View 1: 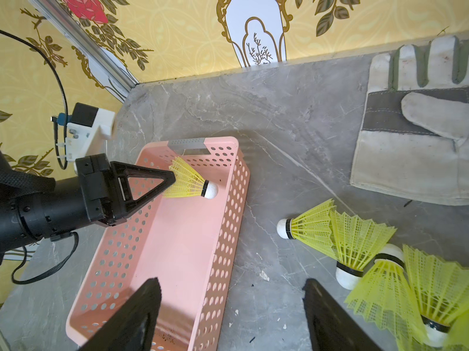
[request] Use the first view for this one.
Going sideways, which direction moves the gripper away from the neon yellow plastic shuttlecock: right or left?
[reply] left
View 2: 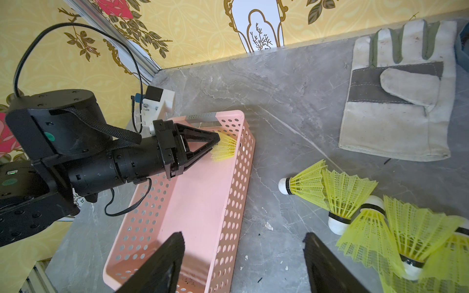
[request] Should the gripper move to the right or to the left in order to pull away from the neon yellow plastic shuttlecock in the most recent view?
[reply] left
